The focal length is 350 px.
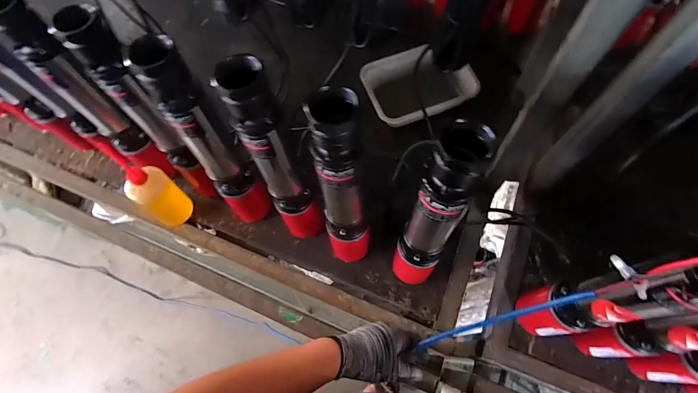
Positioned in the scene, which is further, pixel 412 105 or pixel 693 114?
pixel 412 105

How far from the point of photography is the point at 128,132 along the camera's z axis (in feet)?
2.279

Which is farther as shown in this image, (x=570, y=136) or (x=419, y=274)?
(x=419, y=274)

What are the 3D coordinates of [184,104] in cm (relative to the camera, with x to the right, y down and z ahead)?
(-21.0, -11.7, 45.1)

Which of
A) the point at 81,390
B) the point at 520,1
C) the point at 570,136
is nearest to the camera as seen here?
the point at 570,136

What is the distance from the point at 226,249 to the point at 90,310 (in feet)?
3.758

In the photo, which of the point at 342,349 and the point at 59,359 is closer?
the point at 342,349

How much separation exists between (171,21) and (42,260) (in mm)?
1262

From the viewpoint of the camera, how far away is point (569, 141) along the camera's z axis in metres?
0.603

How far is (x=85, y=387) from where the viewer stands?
1.395 meters

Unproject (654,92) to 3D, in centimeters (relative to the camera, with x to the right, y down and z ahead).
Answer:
(39.6, -13.5, 45.6)

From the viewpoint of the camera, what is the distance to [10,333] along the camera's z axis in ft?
4.778

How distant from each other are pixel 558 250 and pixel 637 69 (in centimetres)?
37.4

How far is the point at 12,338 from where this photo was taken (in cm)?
145.0

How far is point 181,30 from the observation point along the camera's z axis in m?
1.068

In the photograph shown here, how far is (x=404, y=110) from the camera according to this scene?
0.896 m

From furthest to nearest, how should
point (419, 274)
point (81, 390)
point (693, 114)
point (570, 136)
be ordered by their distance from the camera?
point (81, 390) > point (419, 274) > point (570, 136) > point (693, 114)

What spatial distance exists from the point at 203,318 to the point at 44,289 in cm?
74.4

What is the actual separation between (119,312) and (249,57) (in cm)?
150.4

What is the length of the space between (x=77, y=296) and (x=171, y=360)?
1.709 feet

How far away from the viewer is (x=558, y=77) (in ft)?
1.513

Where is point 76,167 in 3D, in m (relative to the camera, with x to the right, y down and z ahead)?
(-0.664, -0.072, 0.859)

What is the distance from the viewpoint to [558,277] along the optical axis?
2.302 ft
